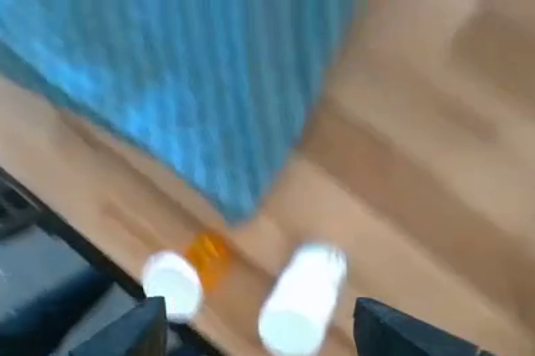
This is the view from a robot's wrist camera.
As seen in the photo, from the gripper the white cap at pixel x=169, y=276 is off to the left.
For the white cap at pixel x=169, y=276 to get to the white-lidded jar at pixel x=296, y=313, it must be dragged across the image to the right.
